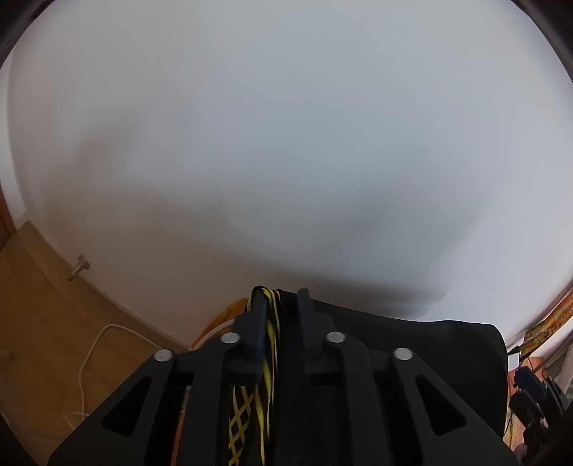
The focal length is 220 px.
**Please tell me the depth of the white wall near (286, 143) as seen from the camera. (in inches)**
Around 6.6 in.

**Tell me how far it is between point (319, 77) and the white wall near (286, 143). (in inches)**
Close to 2.4 in.

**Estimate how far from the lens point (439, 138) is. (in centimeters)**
Point (439, 138) sits about 13.1 cm away.

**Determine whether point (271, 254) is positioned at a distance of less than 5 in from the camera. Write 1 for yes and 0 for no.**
0

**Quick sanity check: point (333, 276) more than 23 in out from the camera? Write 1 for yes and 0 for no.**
0

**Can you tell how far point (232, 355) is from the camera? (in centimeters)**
It's 7.1 cm away.

